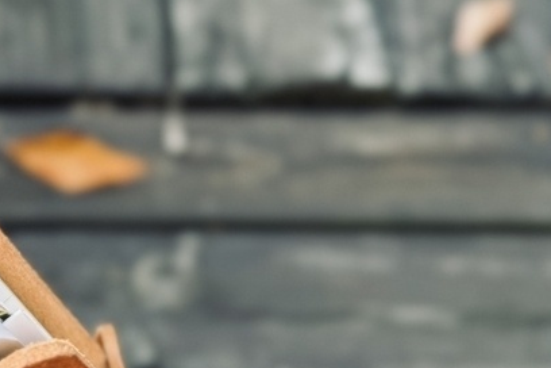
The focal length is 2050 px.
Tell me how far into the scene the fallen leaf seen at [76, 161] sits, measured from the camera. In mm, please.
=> Somewhere near 1056 millimeters.
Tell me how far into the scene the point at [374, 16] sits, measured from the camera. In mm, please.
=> Somewhere near 1159 millimeters.
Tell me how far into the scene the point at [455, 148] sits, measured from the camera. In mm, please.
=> Somewhere near 1080 millimeters.
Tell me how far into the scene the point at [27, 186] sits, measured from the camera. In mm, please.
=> Somewhere near 1040 millimeters.
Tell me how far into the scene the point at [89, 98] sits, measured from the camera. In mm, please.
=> Somewhere near 1099 millimeters.
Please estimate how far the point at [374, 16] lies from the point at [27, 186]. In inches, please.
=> ~10 inches
